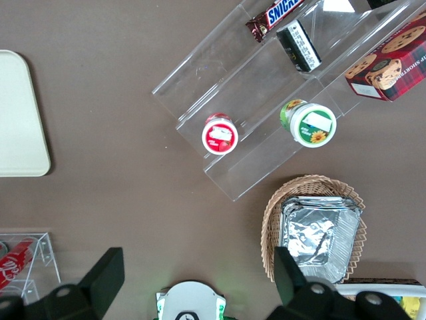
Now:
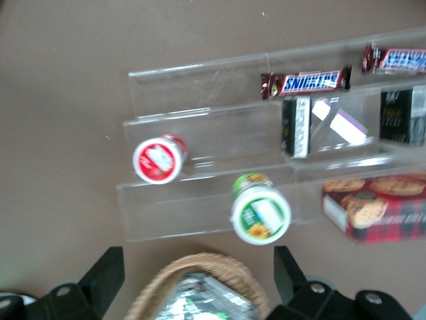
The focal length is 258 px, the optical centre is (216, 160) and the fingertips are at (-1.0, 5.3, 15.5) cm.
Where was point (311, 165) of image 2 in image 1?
[328, 66]
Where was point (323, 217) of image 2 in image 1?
[359, 97]
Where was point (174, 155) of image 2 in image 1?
[228, 126]
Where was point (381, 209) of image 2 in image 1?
[397, 64]
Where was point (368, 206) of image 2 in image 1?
[386, 68]
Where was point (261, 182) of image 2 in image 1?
[299, 104]
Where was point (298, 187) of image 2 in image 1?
[327, 89]
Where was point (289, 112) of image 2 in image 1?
[287, 40]
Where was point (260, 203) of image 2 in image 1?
[308, 118]
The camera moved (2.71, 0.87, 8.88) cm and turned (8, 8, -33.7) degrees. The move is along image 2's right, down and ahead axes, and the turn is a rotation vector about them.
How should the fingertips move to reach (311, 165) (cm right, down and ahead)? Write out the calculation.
Match in image 1: (328, 66)
Lens distortion: small
Corrected for the turn = (328, 66) rotated by (-8, -8, 33.7) degrees = (308, 168)
Shift in x = 308 - 311 = -3 px, too small to triangulate
Estimated depth ≈ 33.9 cm
Right of the camera ≈ 12.7 cm
Down from the camera ≈ 0.7 cm
From the fingertips = (right, down, depth) - fingertips = (12.7, 0.7, 33.9) - (-1.0, 5.3, 15.5) = (13.7, -4.6, 18.4) cm
If I closed now, would that point be between the fingertips? no
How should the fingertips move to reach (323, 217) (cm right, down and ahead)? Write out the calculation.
Match in image 1: (359, 97)
Lens distortion: small
Corrected for the turn = (359, 97) rotated by (-8, -8, 33.7) degrees = (316, 208)
Shift in y = 208 - 217 = -9 px, too small to triangulate
Estimated depth ≈ 33.2 cm
Right of the camera ≈ 14.0 cm
Down from the camera ≈ 7.4 cm
From the fingertips = (right, down, depth) - fingertips = (14.0, 7.4, 33.2) - (-1.0, 5.3, 15.5) = (15.0, 2.1, 17.7) cm
If I closed now, would that point be between the fingertips? no
